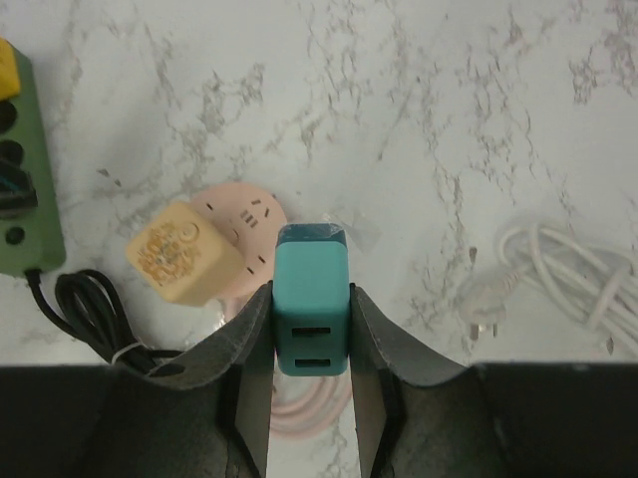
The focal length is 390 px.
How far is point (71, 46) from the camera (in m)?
0.424
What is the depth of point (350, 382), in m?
0.319
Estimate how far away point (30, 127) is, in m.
0.375
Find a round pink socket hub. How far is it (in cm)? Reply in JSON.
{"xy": [244, 211], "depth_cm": 33.1}
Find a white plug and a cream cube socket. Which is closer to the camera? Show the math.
White plug: at (481, 304), depth ≈ 29.9 cm
Cream cube socket: at (182, 256), depth ≈ 26.3 cm
Comparison: 26.3 < 29.9
Closer to the camera: cream cube socket
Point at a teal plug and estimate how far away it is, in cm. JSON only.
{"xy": [311, 288], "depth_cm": 12.8}
